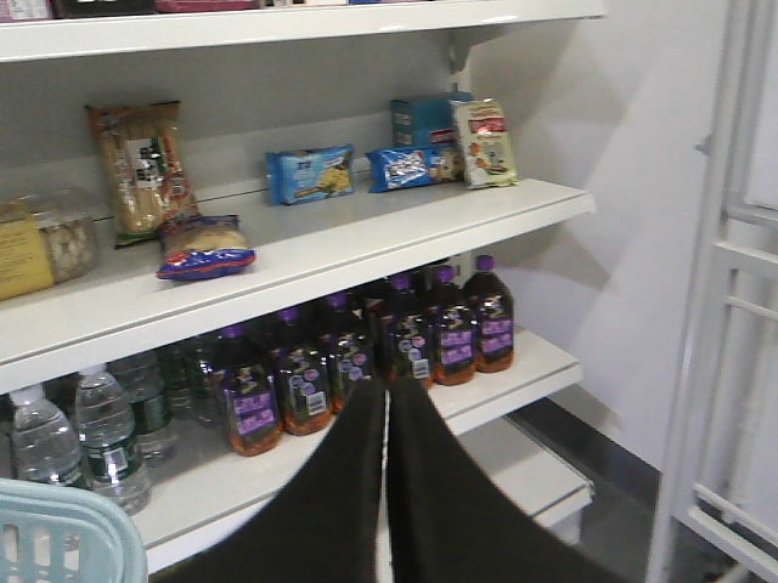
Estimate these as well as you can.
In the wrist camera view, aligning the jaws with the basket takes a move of 0.182m left and 0.192m down.
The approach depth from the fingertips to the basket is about 0.167m.
